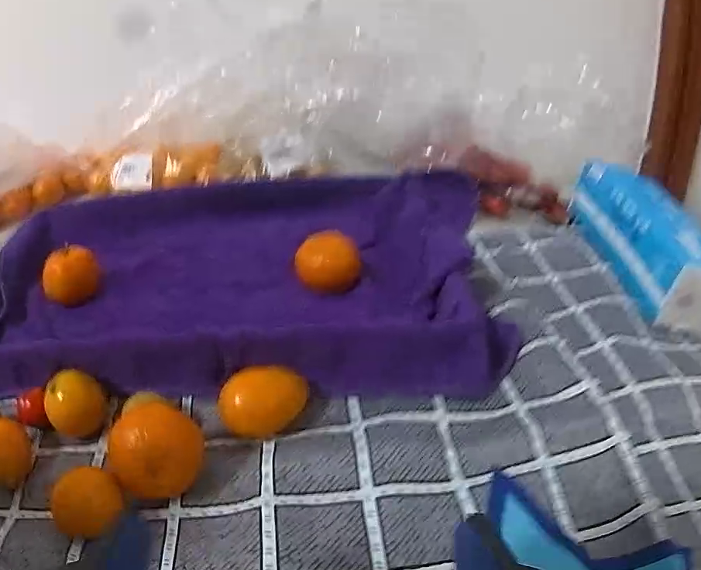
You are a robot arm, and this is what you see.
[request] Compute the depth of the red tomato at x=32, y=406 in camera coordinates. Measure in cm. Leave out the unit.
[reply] 19.9
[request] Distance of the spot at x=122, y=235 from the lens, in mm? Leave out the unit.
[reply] 375
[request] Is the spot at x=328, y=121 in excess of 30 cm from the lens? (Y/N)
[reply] Y
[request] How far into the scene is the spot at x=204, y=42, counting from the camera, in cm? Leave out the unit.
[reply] 43.3
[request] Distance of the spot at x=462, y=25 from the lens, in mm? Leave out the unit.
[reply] 490
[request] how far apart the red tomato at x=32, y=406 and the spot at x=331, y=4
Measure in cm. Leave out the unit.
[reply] 49.0
